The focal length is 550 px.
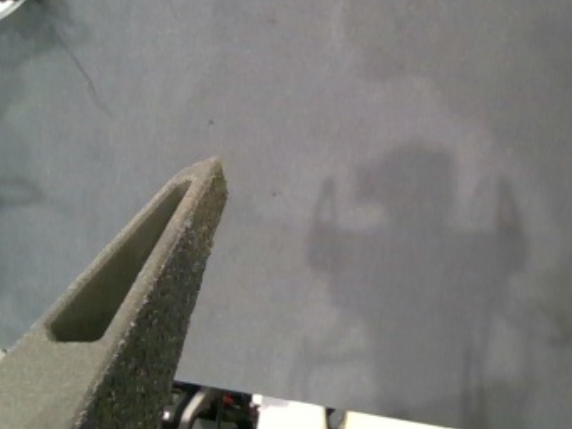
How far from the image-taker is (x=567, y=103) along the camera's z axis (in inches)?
11.77

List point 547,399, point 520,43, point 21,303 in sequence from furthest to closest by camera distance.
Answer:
point 21,303, point 547,399, point 520,43

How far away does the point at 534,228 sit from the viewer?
0.313m

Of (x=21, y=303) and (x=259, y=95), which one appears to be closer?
(x=259, y=95)

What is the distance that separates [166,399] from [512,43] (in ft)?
0.935

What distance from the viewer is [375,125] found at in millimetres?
324

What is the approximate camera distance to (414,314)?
1.097ft

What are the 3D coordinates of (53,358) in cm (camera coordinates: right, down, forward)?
(-3.1, 1.9, 8.1)

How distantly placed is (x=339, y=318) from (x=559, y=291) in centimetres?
13.7

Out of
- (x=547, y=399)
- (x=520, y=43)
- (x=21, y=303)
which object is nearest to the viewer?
(x=520, y=43)

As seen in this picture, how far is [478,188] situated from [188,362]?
21.3 centimetres

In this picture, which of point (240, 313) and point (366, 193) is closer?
point (366, 193)

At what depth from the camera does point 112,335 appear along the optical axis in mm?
84

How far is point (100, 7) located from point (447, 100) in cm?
21.5

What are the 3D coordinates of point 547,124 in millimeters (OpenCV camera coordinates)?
(155, -54, 303)

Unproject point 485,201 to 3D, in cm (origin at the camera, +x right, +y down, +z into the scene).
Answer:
(12.0, -0.8, 31.7)

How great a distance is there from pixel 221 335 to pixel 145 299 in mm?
278

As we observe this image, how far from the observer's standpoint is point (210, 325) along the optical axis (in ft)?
1.185

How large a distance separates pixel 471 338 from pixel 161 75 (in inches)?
9.80

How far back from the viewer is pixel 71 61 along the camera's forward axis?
35.5 centimetres

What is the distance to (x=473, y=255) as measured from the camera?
1.057 feet

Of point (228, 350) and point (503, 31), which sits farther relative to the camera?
point (228, 350)

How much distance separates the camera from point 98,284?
0.313 feet
